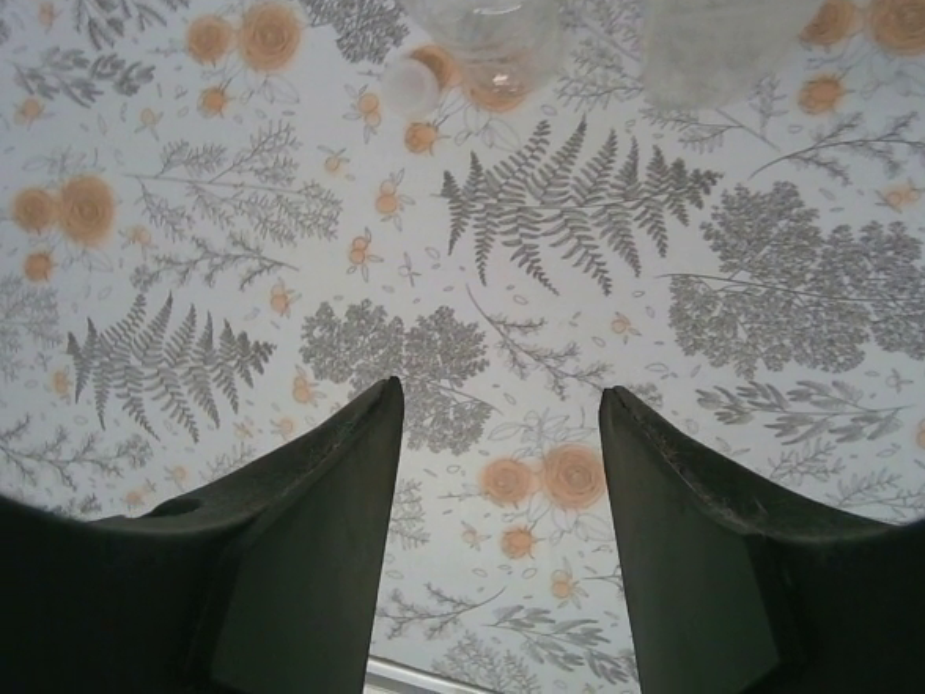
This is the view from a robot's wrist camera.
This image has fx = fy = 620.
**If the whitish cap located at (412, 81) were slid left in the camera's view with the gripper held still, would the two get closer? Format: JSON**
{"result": "no"}

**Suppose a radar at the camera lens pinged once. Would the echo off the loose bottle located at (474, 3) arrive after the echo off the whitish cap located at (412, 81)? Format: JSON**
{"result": "no"}

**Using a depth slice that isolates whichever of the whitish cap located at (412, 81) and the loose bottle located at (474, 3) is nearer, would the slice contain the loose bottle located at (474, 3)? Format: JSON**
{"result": "yes"}

